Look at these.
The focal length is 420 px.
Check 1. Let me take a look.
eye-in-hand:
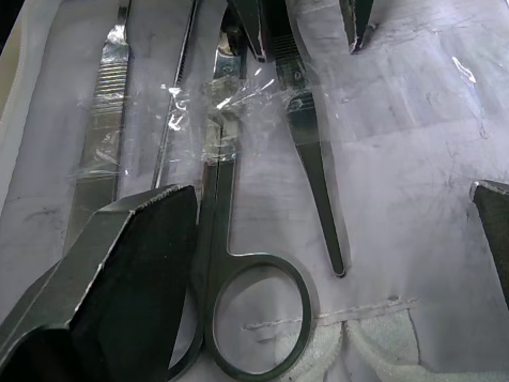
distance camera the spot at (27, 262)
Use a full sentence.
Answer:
From the look of it, the spot at (27, 262) is 11 cm from the camera.
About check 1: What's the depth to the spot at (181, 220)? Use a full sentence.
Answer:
Looking through the camera, the spot at (181, 220) is about 10 cm away.
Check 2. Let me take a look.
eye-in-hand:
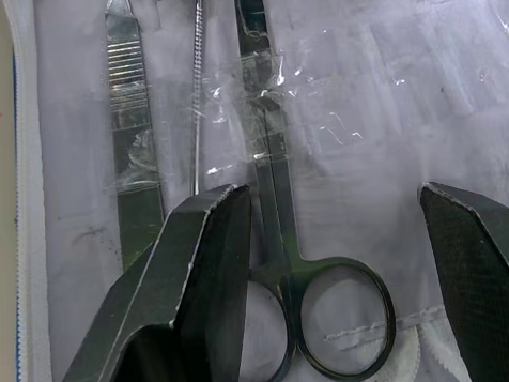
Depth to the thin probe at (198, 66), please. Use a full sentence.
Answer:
Along the camera's viewing axis, the thin probe at (198, 66) is 11 cm out.
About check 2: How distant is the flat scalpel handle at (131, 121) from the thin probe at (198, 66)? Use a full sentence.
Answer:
The flat scalpel handle at (131, 121) lies at a distance from the thin probe at (198, 66) of about 2 cm.
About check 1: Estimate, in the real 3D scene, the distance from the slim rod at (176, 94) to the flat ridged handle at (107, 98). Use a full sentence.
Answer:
As the crow flies, the slim rod at (176, 94) to the flat ridged handle at (107, 98) is 2 cm.
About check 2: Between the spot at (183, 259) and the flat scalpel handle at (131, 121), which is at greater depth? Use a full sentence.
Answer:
Between the spot at (183, 259) and the flat scalpel handle at (131, 121), the object deeper in the scene is the flat scalpel handle at (131, 121).
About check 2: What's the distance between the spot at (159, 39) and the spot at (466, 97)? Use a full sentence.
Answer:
Measured in 3D, the distance from the spot at (159, 39) to the spot at (466, 97) is 8 cm.
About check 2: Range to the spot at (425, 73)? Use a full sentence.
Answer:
The spot at (425, 73) appears at a camera distance of 11 cm.
